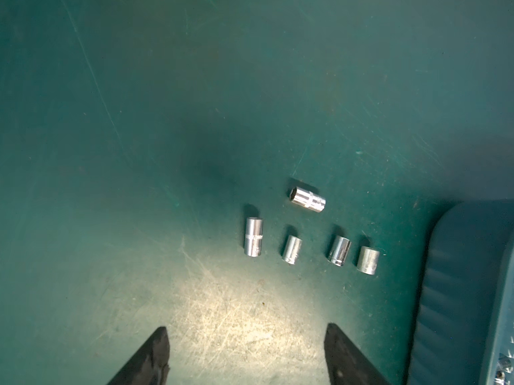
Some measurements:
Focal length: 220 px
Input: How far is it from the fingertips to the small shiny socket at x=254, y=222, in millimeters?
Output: 70 mm.
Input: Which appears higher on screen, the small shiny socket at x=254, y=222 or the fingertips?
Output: The small shiny socket at x=254, y=222.
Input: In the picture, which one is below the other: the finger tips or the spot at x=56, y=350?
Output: The spot at x=56, y=350.
